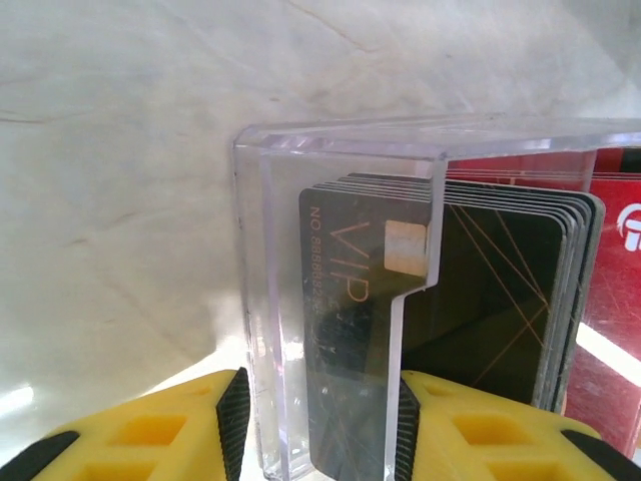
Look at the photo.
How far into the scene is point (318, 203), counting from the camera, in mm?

94 mm

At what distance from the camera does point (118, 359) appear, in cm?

9.0 cm

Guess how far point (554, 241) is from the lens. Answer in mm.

66 mm

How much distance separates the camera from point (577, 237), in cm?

6.8 cm

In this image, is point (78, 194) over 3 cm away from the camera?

Yes

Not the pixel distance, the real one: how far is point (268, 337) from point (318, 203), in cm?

4.1 cm

